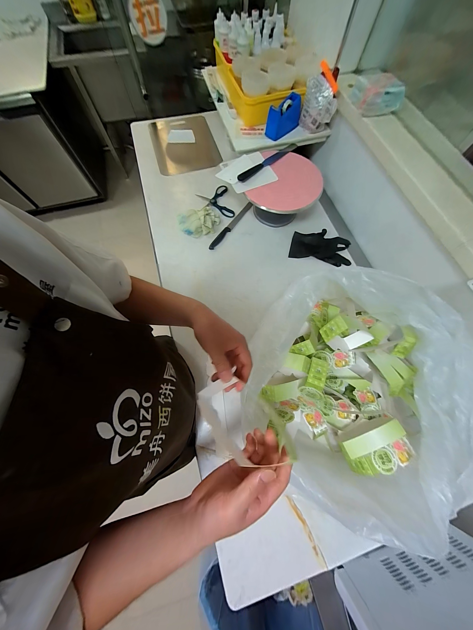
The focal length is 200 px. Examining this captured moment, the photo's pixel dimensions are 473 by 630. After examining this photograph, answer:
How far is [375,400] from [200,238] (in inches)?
30.61

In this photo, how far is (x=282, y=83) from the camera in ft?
2.454

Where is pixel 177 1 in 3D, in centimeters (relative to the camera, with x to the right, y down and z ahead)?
(-44.6, -237.0, 154.7)

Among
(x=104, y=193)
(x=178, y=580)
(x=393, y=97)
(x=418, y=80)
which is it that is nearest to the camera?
(x=393, y=97)

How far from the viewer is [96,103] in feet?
5.170

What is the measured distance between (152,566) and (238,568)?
0.410 m

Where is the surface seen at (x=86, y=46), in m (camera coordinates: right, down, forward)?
(-1.060, -1.896, 1.443)

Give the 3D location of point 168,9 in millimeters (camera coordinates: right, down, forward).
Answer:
(-525, -2370, 1589)

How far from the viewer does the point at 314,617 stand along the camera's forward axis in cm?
80.2

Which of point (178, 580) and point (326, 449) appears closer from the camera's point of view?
point (326, 449)

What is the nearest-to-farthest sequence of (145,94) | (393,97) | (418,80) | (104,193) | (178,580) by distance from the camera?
(393,97) < (418,80) < (145,94) < (178,580) < (104,193)

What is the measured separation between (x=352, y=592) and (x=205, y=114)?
6.074 feet

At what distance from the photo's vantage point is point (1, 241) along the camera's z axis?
0.630ft

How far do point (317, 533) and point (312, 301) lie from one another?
0.594 m

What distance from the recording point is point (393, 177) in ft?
2.241

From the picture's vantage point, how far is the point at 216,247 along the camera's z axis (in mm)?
798

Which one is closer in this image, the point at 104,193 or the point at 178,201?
the point at 178,201

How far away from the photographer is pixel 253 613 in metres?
0.859

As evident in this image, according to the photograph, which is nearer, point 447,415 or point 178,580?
point 447,415

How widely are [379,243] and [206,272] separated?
730mm

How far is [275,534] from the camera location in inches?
20.43

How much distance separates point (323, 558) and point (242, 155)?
1.223m

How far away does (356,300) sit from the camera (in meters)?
0.481
